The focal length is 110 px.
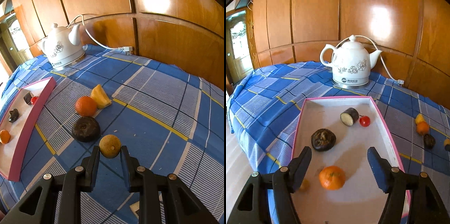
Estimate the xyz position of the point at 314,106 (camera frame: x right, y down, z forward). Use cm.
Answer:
(-6.5, -1.6, 29.3)

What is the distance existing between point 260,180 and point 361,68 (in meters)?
0.373

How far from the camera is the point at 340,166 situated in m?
0.174

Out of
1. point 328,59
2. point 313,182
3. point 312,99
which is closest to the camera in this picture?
point 313,182

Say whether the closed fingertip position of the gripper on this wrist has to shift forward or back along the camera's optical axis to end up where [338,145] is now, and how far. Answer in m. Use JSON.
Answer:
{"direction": "forward", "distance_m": 0.079}

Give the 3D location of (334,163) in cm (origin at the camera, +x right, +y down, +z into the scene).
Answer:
(-0.7, 9.4, 17.9)

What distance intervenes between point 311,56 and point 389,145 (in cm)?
67.6

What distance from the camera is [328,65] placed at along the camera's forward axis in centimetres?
38.9

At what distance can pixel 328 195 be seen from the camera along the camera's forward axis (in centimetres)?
13.3

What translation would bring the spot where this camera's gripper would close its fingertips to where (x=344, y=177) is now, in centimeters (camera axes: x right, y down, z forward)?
(0.8, 5.4, 1.0)

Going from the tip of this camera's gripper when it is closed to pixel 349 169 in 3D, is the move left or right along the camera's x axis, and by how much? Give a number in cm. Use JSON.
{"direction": "right", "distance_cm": 1.9}

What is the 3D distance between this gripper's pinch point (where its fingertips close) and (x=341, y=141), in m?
0.090

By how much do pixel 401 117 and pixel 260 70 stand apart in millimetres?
896

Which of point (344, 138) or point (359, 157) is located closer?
point (359, 157)

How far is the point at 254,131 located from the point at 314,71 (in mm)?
404

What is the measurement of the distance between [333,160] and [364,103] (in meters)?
0.183

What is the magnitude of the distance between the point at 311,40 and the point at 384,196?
0.765 m

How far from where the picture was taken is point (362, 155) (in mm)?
189

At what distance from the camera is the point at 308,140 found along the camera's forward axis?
21.5 cm

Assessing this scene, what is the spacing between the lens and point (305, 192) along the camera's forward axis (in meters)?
0.134

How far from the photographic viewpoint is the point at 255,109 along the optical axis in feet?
1.002

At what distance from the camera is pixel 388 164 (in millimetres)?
76

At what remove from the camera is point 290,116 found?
0.876ft

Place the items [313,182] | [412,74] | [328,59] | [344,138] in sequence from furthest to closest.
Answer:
[328,59]
[412,74]
[344,138]
[313,182]

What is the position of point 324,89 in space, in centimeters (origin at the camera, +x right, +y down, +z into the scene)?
(-5.0, -8.3, 37.8)

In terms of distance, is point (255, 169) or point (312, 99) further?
point (312, 99)
